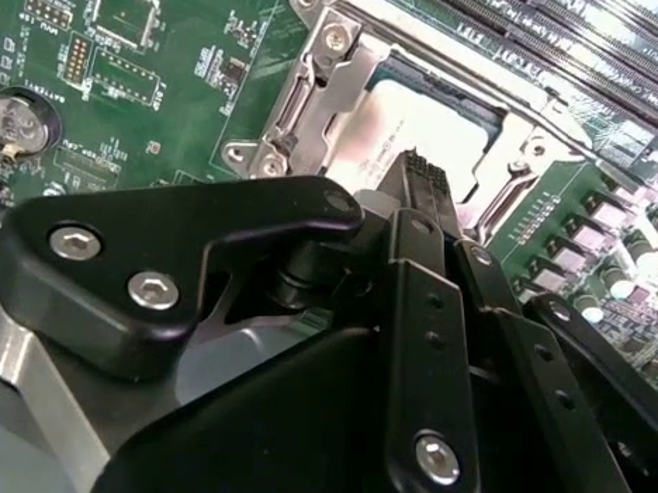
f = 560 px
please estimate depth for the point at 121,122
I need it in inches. 7.2 inches.
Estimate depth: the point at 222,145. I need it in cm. 18.3 centimetres.
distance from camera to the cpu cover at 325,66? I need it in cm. 16.1 centimetres.
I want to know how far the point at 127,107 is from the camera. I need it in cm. 18.0 centimetres.
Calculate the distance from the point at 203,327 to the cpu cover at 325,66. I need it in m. 0.094 metres.
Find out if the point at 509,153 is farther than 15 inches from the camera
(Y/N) N.
